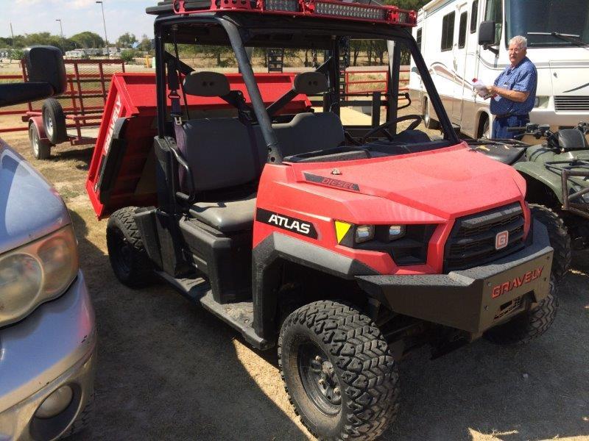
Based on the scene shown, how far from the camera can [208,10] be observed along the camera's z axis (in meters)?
2.79

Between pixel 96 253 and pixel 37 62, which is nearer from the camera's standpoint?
pixel 37 62

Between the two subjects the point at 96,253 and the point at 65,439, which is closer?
the point at 65,439

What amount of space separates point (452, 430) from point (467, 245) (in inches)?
41.2

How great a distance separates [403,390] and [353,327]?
905 millimetres

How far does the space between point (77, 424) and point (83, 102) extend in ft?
33.1

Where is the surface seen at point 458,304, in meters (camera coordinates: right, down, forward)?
(0.72, 0.37, 2.29)

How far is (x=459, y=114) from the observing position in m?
9.27

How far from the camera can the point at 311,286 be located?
2877 millimetres

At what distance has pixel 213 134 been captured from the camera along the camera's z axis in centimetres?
342

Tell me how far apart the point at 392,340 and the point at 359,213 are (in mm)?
868

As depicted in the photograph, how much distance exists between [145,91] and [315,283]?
2763mm

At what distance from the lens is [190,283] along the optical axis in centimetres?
363

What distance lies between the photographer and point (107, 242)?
458cm

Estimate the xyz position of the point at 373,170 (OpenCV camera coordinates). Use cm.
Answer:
(41, -26, 271)

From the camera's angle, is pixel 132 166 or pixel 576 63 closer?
pixel 132 166

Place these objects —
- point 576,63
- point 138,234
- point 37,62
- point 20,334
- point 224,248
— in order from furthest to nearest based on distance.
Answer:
1. point 576,63
2. point 138,234
3. point 224,248
4. point 37,62
5. point 20,334

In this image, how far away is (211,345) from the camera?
3.56 metres

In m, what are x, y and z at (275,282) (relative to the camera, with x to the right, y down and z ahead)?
(-0.10, 0.33, 2.79)

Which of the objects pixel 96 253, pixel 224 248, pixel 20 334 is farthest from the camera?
pixel 96 253

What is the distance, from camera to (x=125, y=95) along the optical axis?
455 cm

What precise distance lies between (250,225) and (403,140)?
1.15 meters

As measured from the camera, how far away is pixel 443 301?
2.28m
